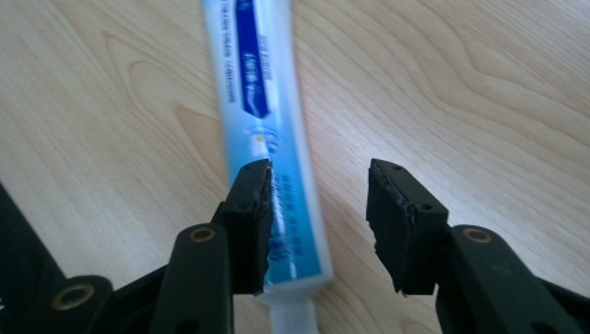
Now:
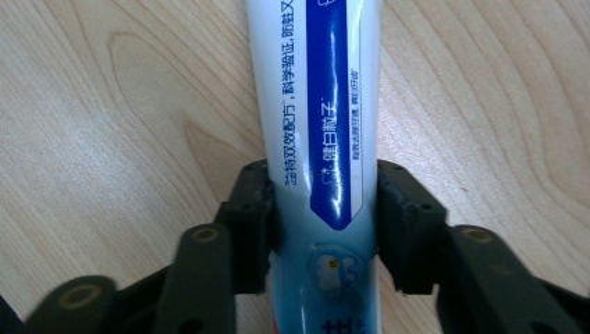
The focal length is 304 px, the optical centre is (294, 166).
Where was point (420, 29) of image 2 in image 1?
[322, 24]
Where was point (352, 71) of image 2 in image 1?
[261, 35]
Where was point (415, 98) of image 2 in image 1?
[326, 64]
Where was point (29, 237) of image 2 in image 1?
[71, 202]
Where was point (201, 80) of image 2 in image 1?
[186, 79]
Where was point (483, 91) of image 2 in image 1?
[372, 51]
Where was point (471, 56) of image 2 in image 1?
[358, 32]
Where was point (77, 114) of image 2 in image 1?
[108, 114]
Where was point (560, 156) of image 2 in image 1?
[440, 82]
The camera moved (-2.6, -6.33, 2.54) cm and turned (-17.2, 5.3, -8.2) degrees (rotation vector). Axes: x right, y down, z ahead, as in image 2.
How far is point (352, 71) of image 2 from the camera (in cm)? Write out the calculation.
In image 1: (261, 35)
Lens distortion: small
With the camera's turn undone = (261, 35) rotated by (17.2, -5.3, 8.2) degrees = (253, -103)
Disparity in y = -103 − 71 = -174 px
Pixels from centre = -103 − 166 = -269 px
Depth = (focal length × move down − pixels from centre × move ahead) / disparity = (304 × (-6.33) − (-269) × 2.54) / (-174) = (-1924.32 − (-683.26)) / (-174) = -1241.06 / (-174) = 7.1 cm
